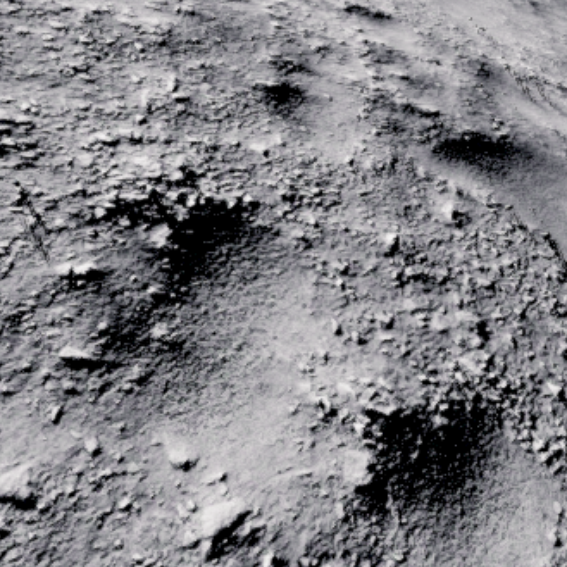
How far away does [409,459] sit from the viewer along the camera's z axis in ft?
5.74

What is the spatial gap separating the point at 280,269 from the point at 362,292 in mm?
355

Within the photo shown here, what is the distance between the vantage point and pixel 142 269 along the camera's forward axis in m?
1.76

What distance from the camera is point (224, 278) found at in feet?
6.23

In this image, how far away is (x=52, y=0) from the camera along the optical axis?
8.82ft

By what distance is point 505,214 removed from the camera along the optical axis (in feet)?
10.4

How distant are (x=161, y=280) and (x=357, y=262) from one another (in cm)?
87

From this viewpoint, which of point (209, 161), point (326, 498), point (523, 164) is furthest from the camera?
point (523, 164)

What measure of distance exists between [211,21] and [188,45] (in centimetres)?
44

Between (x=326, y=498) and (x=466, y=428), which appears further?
(x=466, y=428)

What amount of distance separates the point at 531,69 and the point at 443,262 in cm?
433

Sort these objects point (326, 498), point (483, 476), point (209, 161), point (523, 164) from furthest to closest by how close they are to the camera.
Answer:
point (523, 164) → point (209, 161) → point (483, 476) → point (326, 498)

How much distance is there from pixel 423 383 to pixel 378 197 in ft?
3.41

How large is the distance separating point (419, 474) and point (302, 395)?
430 millimetres

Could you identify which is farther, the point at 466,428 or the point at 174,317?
the point at 466,428

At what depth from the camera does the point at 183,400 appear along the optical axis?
152 centimetres

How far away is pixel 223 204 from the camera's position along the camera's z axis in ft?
7.11

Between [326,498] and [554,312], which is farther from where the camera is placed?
[554,312]

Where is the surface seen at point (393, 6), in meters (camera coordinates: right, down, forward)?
(1.03, -2.65, 5.41)

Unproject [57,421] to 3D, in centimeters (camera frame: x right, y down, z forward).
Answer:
(-56, 34, 132)

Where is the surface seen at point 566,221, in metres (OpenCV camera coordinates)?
(1.68, -0.37, 3.48)

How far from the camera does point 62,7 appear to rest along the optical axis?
269cm

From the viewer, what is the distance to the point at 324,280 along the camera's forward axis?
6.98 feet
